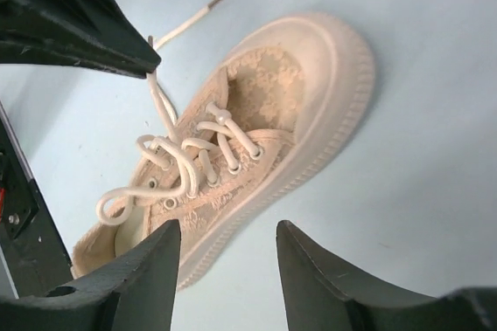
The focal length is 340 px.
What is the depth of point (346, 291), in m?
0.07
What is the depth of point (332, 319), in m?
0.07
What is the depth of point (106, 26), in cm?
17.6
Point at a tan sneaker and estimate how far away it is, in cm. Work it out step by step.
Location: (276, 111)
Opposite edges: (74, 266), (344, 24)
Span in the image = sqrt((344 - 74)**2 + (266 - 24)**2) = 363 px
Actual span ~ 23.3 cm
Depth = focal length * actual span / span in the image = 340 * 23.3 / 363 = 21.8 cm
